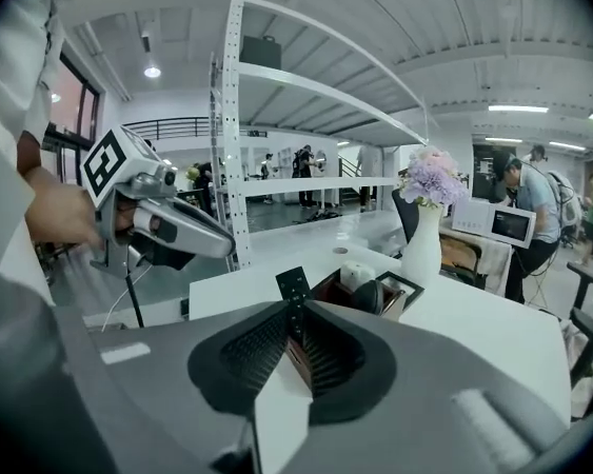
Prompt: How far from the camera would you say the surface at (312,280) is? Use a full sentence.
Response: The z-distance from the camera to the surface at (312,280) is 43.4cm.

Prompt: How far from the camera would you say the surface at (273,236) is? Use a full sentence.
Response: The z-distance from the camera to the surface at (273,236) is 108.0cm.

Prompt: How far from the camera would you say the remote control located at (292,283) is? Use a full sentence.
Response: The z-distance from the camera to the remote control located at (292,283) is 21.6cm.

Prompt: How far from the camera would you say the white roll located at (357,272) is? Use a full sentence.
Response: The z-distance from the camera to the white roll located at (357,272) is 21.4cm.

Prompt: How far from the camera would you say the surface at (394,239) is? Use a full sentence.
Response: The z-distance from the camera to the surface at (394,239) is 121.6cm.

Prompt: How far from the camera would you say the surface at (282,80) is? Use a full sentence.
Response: The z-distance from the camera to the surface at (282,80) is 43.0cm.

